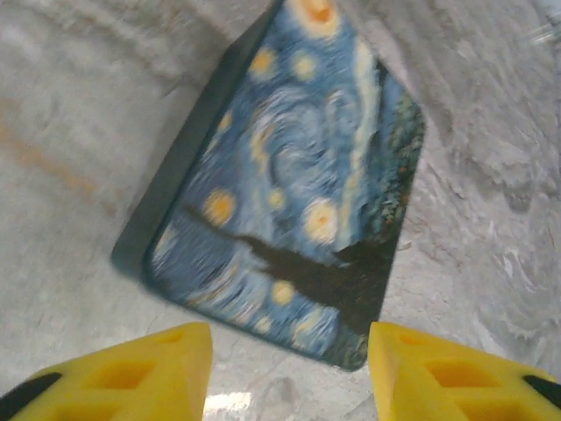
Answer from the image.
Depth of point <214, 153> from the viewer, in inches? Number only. 5.3
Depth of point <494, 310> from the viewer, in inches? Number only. 17.0
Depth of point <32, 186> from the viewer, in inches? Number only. 6.3
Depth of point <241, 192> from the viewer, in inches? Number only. 5.6
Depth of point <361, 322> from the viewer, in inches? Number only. 7.0
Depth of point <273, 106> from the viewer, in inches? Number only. 6.1
